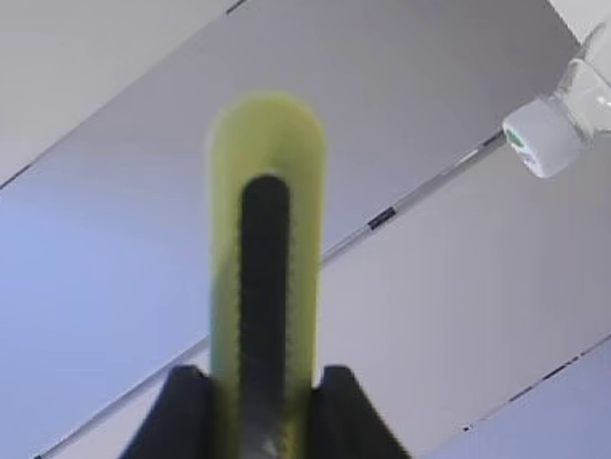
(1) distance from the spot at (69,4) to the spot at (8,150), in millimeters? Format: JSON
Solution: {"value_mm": 291}
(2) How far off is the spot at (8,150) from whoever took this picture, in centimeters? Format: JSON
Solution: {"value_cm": 143.7}
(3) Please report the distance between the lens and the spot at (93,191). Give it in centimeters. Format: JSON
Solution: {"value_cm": 144.6}
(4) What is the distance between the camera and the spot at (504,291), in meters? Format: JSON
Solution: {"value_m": 1.417}
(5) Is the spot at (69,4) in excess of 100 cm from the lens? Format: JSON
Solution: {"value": true}
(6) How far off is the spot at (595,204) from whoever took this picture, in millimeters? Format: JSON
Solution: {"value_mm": 1403}
